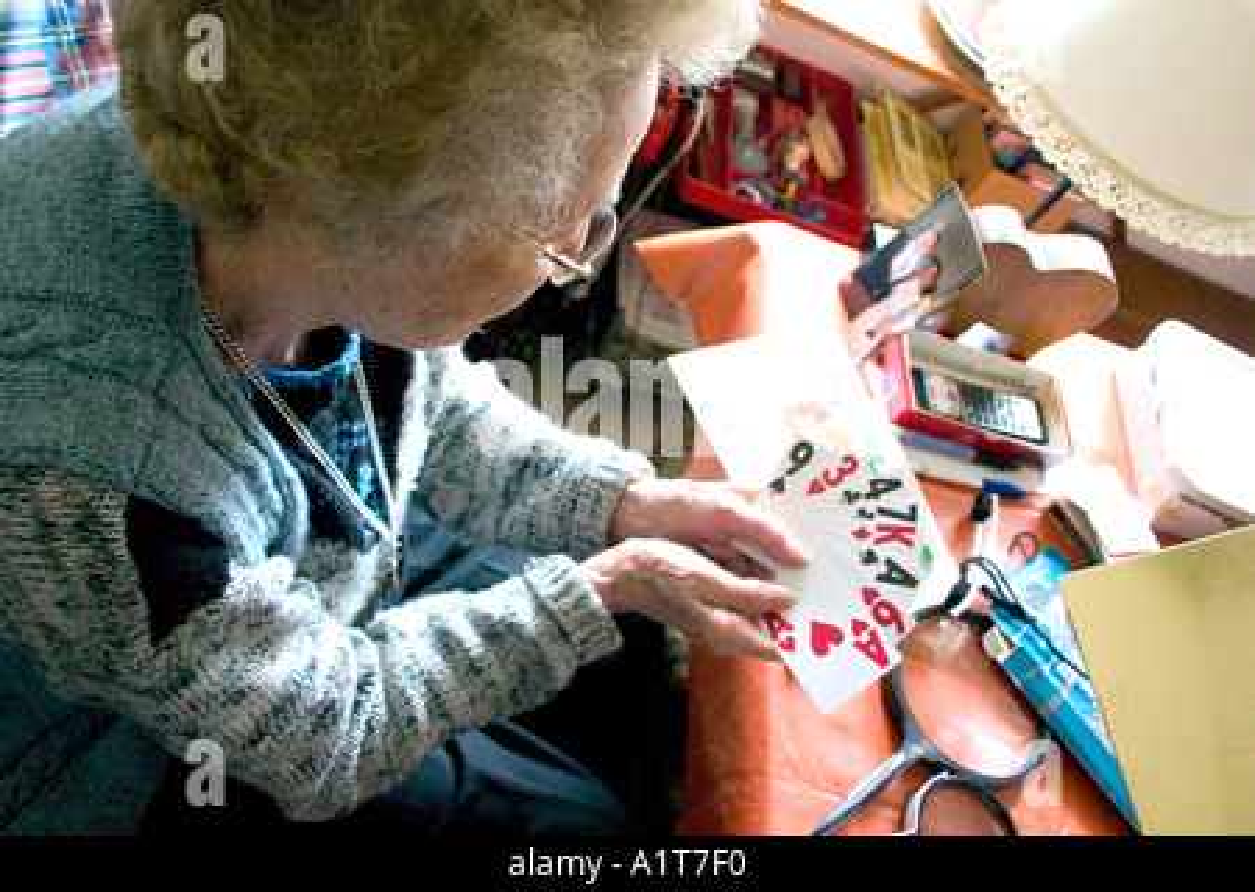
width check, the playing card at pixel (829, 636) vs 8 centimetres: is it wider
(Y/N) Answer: N
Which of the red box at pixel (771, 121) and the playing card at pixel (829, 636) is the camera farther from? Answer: The red box
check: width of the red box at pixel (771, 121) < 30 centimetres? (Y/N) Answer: Y
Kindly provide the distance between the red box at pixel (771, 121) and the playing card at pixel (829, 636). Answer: 75.8 centimetres
